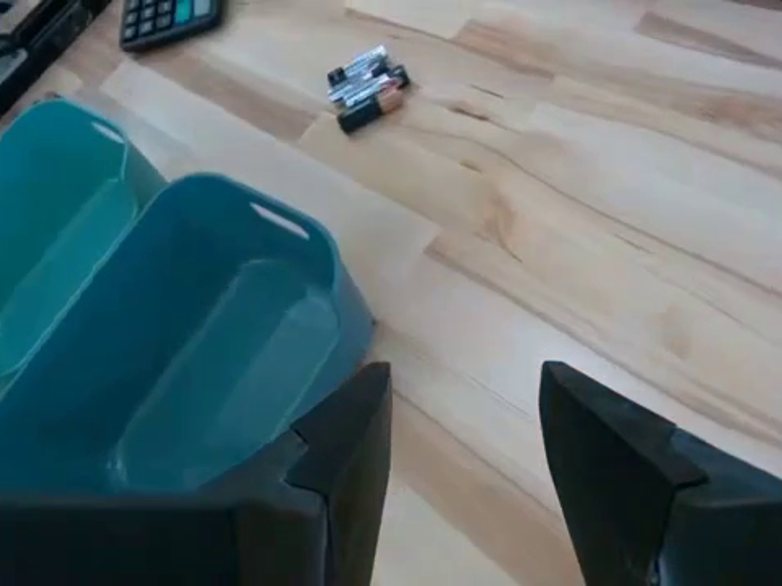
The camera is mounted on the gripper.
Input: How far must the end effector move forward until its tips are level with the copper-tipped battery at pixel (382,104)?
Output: Around 0.312 metres.
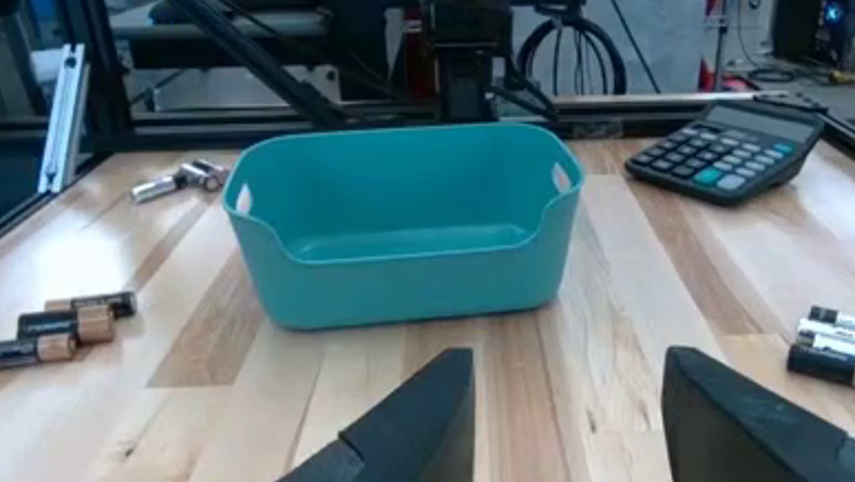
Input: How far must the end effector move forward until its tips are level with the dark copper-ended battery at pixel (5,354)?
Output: Around 0.247 metres.
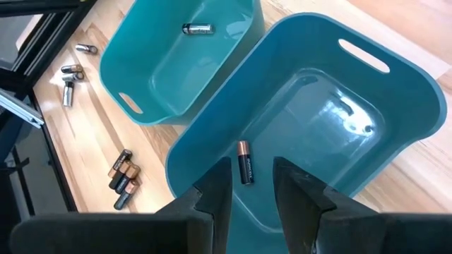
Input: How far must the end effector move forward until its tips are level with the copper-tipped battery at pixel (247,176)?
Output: Around 0.130 metres.
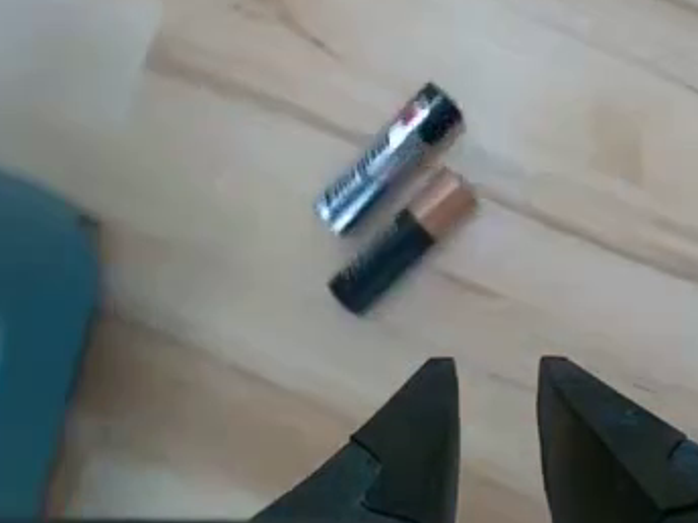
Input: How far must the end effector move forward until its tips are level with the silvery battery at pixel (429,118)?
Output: Around 0.103 metres.
